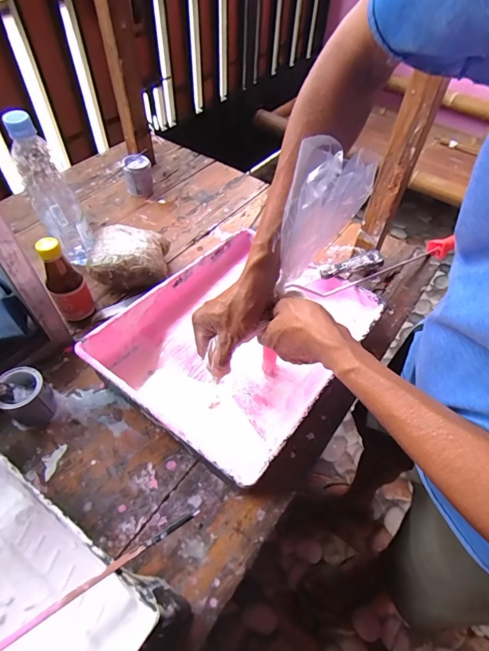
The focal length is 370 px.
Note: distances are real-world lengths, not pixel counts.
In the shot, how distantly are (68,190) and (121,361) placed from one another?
11.41 inches

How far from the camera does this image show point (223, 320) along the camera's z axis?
1.287ft

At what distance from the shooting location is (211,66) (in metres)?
1.616

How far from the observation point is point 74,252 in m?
0.665

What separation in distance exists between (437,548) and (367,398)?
28.8 centimetres

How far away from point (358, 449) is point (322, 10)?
91.85 inches

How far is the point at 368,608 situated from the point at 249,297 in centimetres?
99.7

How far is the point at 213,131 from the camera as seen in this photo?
1.820 m

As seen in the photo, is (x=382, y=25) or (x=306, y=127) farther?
(x=306, y=127)

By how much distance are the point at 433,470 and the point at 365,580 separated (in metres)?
0.935

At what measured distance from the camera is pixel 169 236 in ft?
2.343

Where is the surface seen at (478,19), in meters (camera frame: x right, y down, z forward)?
(0.146, -0.190, 0.235)

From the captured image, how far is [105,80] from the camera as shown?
1.284m

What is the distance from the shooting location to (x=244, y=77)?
5.968 ft

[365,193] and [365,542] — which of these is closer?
[365,193]

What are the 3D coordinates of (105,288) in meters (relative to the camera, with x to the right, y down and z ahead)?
(-0.236, -0.063, 0.625)

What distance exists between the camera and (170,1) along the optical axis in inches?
53.03

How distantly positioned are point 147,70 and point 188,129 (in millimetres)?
396

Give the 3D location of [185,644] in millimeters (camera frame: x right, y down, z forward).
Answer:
(-56, 308, 345)

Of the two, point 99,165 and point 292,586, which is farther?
point 292,586

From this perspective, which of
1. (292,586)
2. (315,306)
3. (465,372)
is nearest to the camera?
(465,372)

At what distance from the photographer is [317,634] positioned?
2.937 ft

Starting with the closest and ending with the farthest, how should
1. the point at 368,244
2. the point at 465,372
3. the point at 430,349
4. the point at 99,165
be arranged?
the point at 465,372 → the point at 430,349 → the point at 368,244 → the point at 99,165
